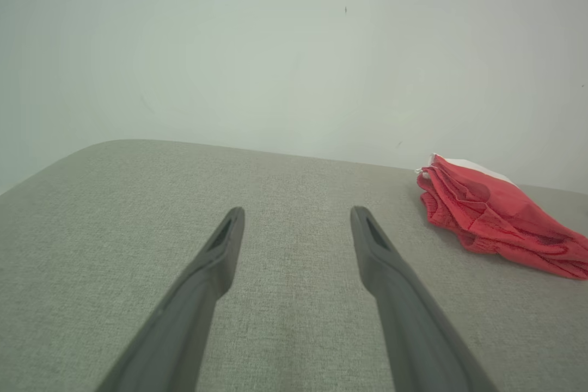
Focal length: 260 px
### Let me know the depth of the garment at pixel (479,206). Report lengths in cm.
26.9

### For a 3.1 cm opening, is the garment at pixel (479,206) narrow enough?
nope

